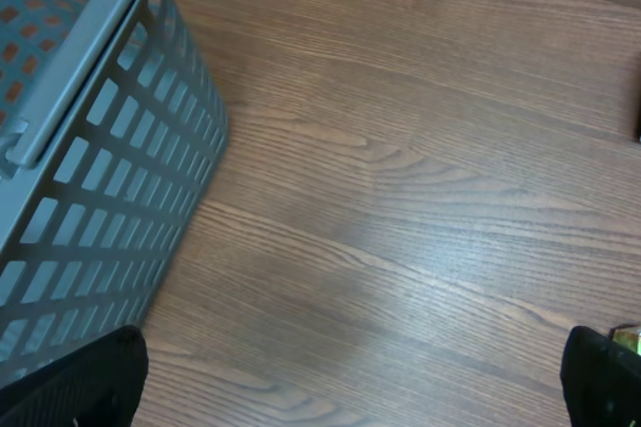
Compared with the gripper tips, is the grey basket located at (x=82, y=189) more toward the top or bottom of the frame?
Top.

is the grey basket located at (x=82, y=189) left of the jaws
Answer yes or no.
Yes.

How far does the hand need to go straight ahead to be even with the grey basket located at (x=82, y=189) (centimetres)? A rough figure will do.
14 cm.

